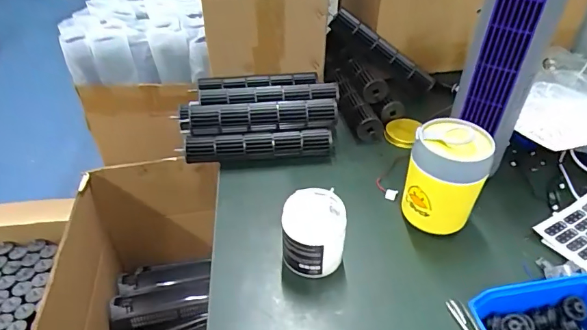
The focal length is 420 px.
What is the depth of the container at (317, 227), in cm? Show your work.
Opposite edges: (313, 187), (313, 278)
Physical size ≈ 10.8 cm
Size in the image = 278 - 187 = 91 px
Distance from the camera = focal length · physical size / size in the image = 420 · 10.8 / 91 = 49.8 cm
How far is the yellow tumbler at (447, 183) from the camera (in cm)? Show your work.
Opposite edges: (460, 119), (432, 233)
Physical size ≈ 15.2 cm
Size in the image = √((460 - 432)² + (233 - 119)²) = 117 px
Distance from the camera = focal length · physical size / size in the image = 420 · 15.2 / 117 = 54.6 cm
